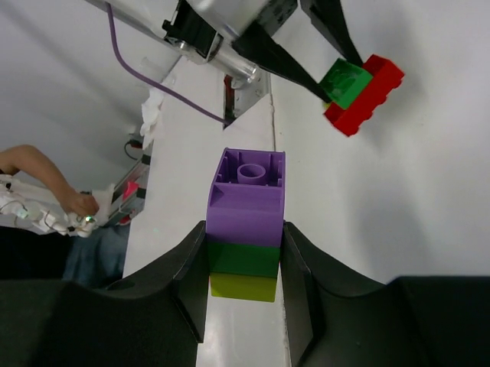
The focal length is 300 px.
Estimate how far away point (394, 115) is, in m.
0.299
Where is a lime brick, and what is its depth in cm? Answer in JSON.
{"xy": [227, 286], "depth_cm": 14.0}
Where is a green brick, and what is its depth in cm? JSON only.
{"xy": [346, 79], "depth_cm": 24.5}
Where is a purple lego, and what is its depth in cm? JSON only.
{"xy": [246, 202], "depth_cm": 12.3}
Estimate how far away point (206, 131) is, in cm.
62.9
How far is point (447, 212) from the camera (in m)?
0.239
